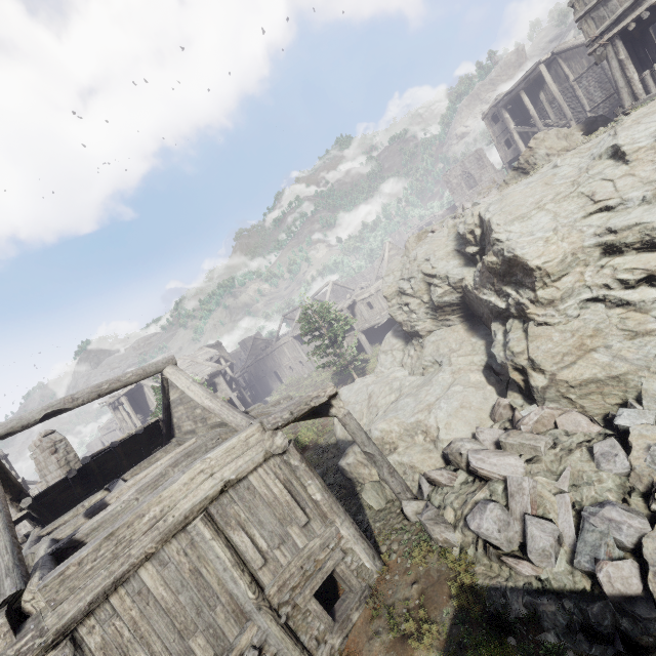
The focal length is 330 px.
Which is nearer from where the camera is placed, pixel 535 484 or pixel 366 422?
pixel 535 484

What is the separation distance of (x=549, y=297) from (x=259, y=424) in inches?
309

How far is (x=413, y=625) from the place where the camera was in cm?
655

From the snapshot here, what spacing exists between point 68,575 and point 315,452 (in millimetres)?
13962

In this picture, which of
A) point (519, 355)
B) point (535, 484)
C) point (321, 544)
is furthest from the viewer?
point (519, 355)

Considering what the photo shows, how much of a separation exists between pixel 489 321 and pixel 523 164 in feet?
26.4

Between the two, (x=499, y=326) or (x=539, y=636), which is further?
(x=499, y=326)

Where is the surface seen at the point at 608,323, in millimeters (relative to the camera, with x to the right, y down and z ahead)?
(6651, -109, 7781)

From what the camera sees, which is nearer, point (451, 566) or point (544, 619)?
point (544, 619)

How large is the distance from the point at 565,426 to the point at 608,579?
10.7 ft

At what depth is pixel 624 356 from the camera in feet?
24.2

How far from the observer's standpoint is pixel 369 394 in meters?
16.7

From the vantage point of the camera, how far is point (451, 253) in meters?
13.2

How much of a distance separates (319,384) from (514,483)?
27.9m

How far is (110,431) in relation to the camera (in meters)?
47.6

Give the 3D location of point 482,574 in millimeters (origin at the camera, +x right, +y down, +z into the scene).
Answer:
(3077, 4917, 6543)

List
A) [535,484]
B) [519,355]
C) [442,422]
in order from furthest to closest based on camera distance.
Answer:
[442,422]
[519,355]
[535,484]

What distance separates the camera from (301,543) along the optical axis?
736cm

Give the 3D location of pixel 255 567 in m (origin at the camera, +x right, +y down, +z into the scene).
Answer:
(-1.46, 4.83, 6.62)

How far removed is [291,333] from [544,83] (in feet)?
119

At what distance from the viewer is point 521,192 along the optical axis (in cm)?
978

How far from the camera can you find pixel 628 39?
1348 centimetres

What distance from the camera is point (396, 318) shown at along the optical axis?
16656 millimetres
